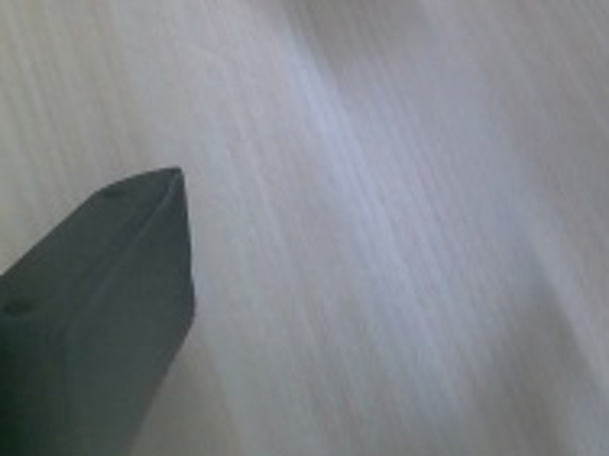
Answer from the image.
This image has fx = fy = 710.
dist the surface at (x=597, y=253) to the surface at (x=144, y=11) - 0.109 m
camera range to the surface at (x=338, y=69) - 0.150 m
sensor-to-surface at (x=597, y=253) distance - 0.140 m
nearest pick (the surface at (x=144, y=11), the surface at (x=11, y=347)) - the surface at (x=11, y=347)
measured depth of the surface at (x=105, y=11) - 0.152 m
range to the surface at (x=471, y=160) - 0.145 m
camera-to-surface at (x=4, y=4) distance - 0.152 m
